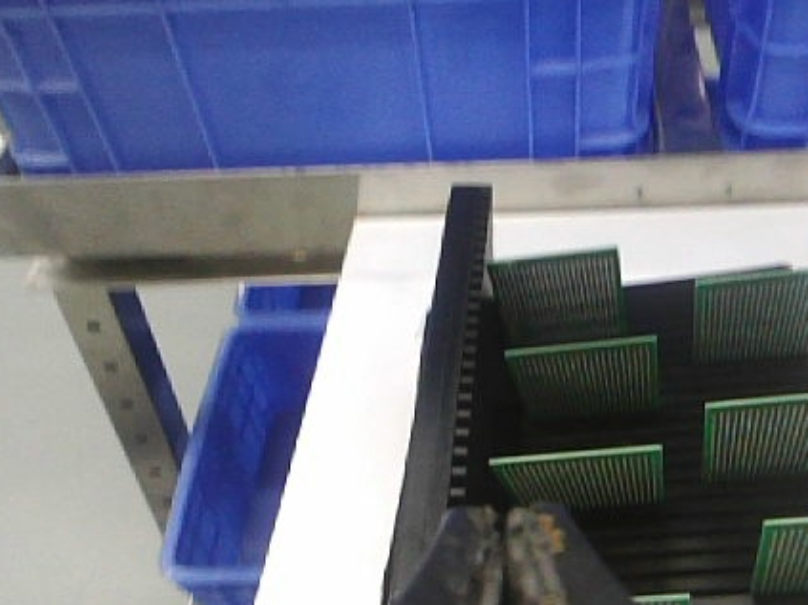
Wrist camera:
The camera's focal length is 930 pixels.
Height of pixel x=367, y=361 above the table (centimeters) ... 0.0
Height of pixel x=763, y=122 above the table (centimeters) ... 5.2
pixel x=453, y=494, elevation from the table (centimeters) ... 9.3
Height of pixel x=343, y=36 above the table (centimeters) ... 12.2
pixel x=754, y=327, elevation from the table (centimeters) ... 5.9
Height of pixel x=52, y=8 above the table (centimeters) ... 14.8
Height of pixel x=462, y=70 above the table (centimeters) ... 9.7
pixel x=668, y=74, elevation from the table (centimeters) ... 4.8
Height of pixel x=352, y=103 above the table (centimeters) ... 7.7
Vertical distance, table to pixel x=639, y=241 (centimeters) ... 0.0
